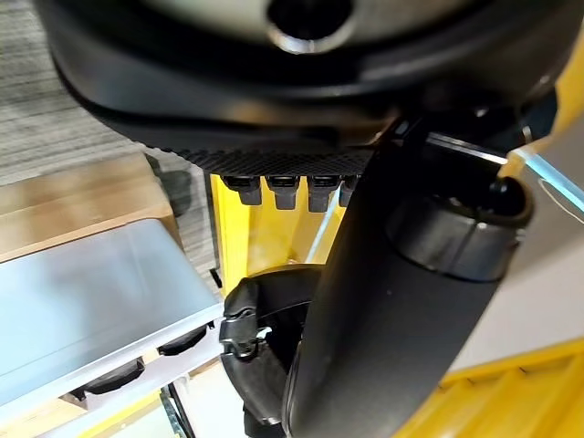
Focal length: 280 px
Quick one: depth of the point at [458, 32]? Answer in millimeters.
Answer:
Its depth is about 44mm.
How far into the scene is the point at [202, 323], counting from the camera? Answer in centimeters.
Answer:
55.4cm from the camera.
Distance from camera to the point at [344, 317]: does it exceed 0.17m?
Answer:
no
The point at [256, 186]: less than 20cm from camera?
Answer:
yes
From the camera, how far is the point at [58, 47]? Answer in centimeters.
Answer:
Close to 4.8cm.
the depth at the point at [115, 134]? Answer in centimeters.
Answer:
The depth is 66.6cm.
